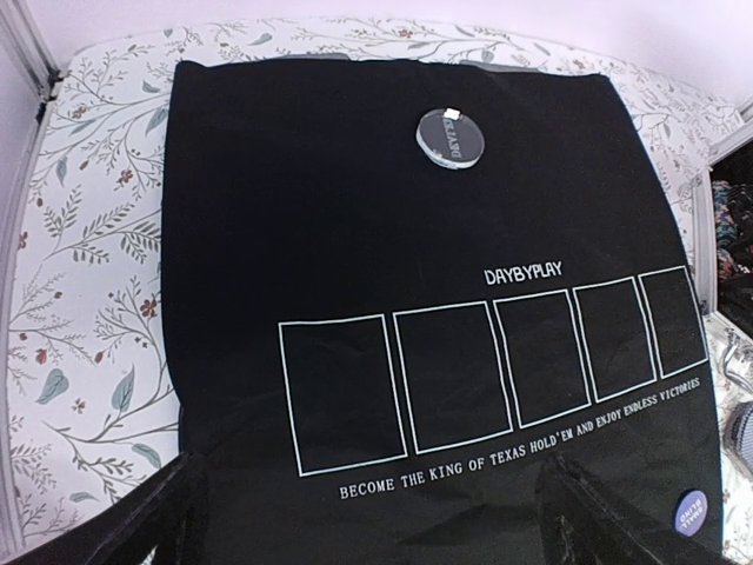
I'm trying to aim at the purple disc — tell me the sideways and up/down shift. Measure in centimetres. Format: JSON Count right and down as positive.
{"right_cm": 29, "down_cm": 21}
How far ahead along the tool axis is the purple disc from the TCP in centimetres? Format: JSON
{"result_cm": 7}
